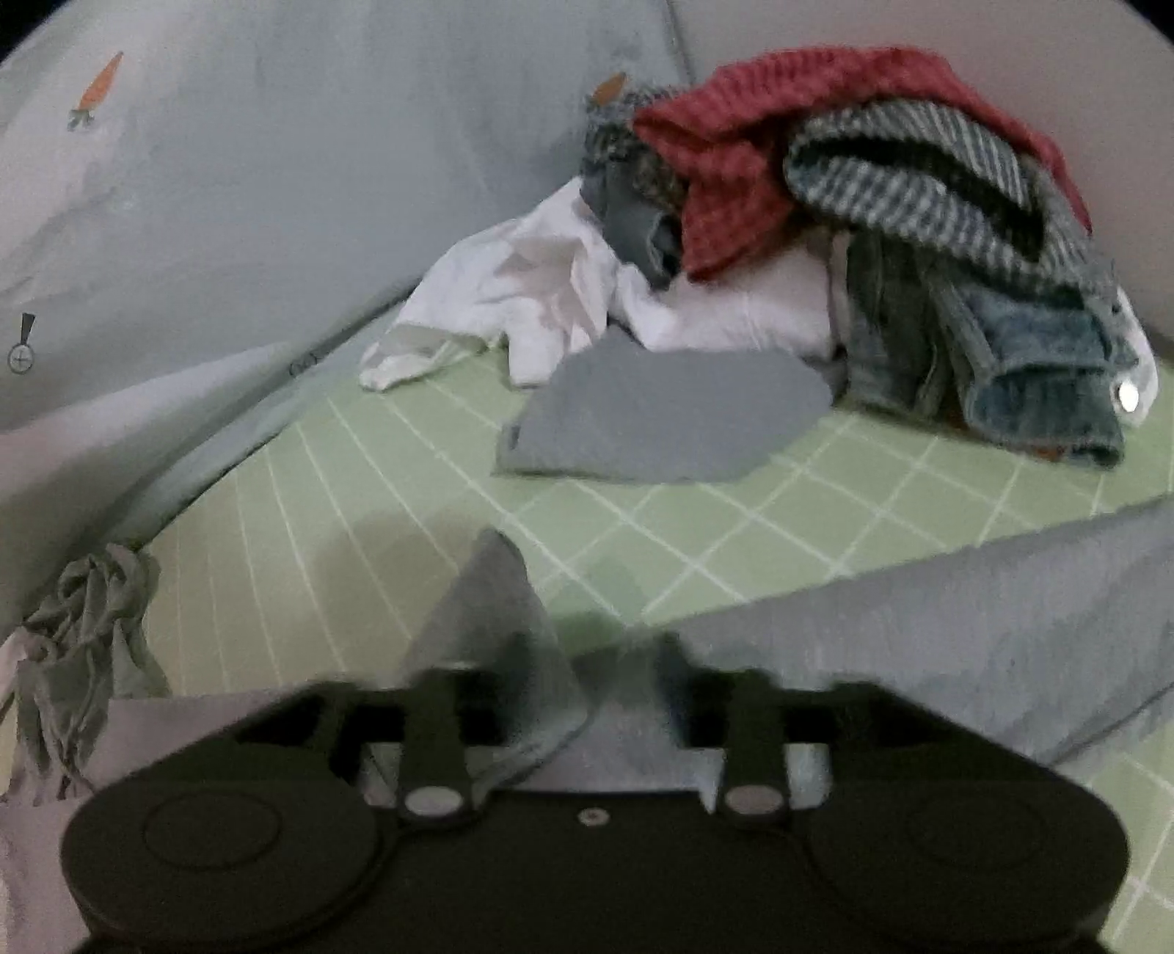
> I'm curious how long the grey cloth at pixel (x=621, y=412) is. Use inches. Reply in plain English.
End to end, the grey cloth at pixel (x=621, y=412) spans about 6.1 inches.
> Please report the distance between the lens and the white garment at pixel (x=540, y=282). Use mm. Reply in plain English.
The estimated depth of the white garment at pixel (x=540, y=282) from the camera is 429 millimetres.
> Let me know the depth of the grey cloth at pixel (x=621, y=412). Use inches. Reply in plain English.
From the viewpoint of this photo, the grey cloth at pixel (x=621, y=412) is 11.6 inches away.
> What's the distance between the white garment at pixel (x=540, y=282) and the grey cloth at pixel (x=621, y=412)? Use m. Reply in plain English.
The distance of the white garment at pixel (x=540, y=282) from the grey cloth at pixel (x=621, y=412) is about 0.201 metres.
